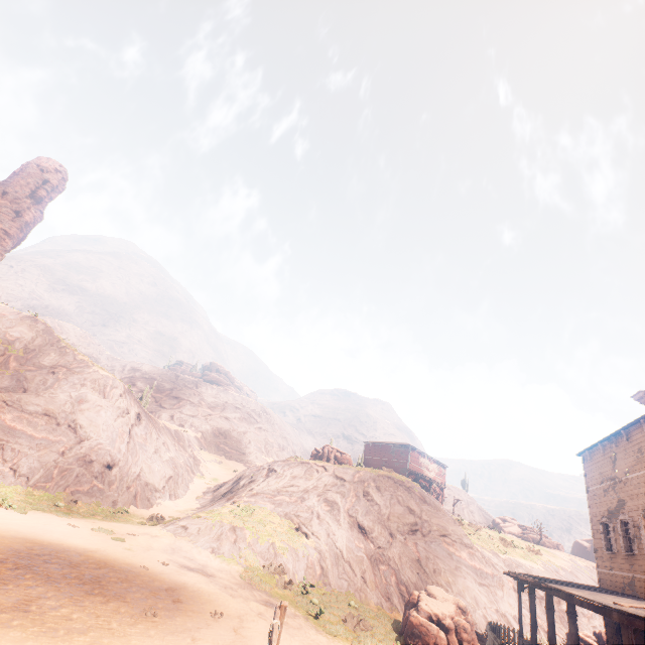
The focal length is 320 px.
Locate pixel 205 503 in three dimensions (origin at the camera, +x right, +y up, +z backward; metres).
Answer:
(-10.93, -16.85, -30.03)

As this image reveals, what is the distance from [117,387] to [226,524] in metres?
18.3

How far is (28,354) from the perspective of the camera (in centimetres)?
2917

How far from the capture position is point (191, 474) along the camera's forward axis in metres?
37.2

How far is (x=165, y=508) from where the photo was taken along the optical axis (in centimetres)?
2642

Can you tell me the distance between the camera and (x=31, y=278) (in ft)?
253

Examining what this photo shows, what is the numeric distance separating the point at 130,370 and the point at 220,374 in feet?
57.5

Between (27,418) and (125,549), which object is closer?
(125,549)

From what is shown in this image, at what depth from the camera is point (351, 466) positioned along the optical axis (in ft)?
106

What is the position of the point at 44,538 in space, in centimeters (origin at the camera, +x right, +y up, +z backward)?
(-1149, -895, -1335)

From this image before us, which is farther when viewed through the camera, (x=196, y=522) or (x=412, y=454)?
(x=412, y=454)

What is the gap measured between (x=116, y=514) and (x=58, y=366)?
14.9 metres

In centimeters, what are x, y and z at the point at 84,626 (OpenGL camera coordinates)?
(-590, -752, -798)

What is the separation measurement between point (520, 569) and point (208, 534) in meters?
24.7

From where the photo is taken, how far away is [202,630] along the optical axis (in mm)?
9539

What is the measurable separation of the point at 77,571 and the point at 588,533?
98.9 metres

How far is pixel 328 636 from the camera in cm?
1199

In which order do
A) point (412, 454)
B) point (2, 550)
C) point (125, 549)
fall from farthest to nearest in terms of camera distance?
point (412, 454) → point (125, 549) → point (2, 550)

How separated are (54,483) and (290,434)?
51011mm

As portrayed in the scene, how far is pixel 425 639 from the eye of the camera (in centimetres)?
1306

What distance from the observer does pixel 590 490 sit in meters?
19.2

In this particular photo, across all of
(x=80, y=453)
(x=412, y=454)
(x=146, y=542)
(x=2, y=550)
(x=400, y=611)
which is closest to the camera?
(x=2, y=550)
